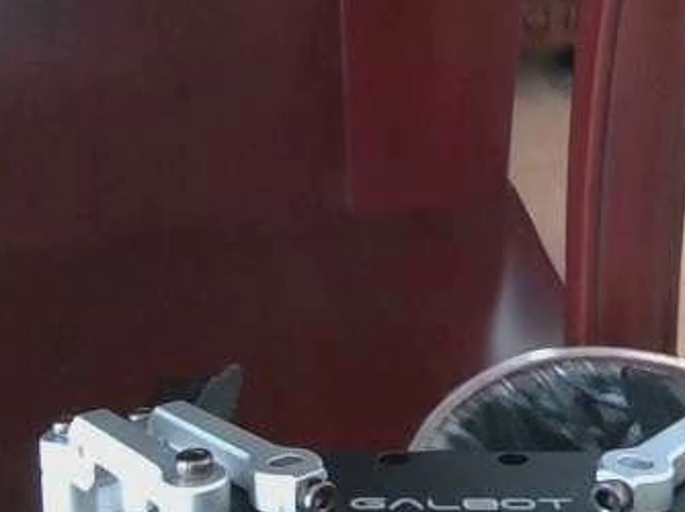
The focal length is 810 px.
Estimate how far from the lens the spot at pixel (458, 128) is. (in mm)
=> 837 mm
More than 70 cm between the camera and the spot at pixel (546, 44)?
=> Yes
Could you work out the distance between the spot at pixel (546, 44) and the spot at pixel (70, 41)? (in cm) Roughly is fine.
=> 74 cm
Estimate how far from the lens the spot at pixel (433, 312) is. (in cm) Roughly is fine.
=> 76 cm
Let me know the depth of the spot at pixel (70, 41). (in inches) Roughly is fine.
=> 29 in
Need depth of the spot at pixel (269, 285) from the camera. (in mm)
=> 801 mm
